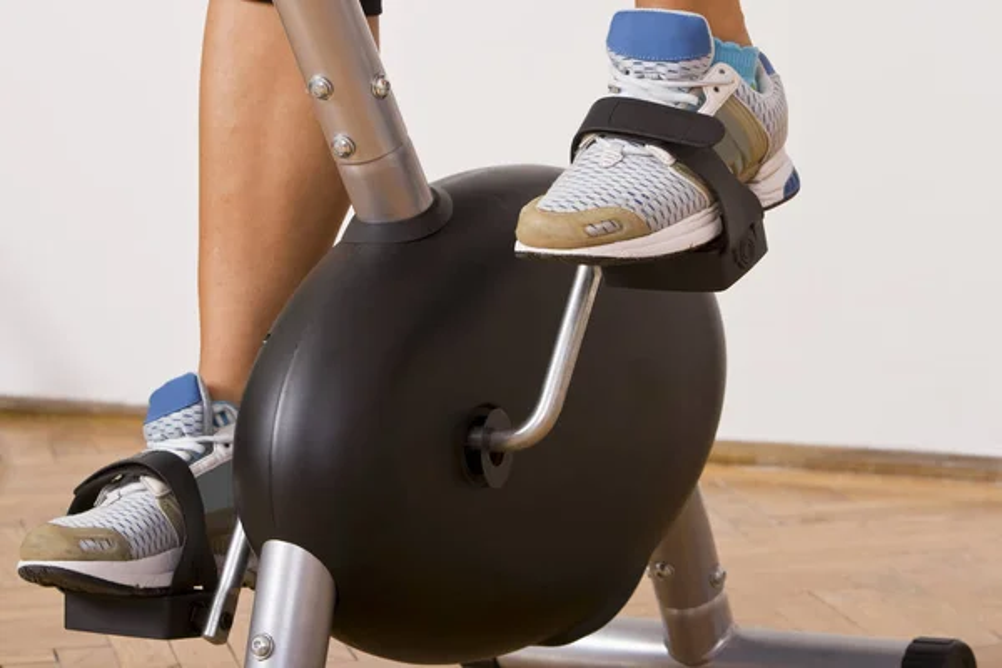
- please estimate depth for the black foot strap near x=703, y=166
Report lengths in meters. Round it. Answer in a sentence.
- The camera is separated from the black foot strap near x=703, y=166 by 2.02 meters.
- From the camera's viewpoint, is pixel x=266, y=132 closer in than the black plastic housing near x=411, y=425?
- No.
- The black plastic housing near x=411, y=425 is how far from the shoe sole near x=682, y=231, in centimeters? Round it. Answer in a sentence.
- The estimated distance from the black plastic housing near x=411, y=425 to the shoe sole near x=682, y=231 is 27 centimeters.
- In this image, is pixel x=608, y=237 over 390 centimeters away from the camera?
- No.
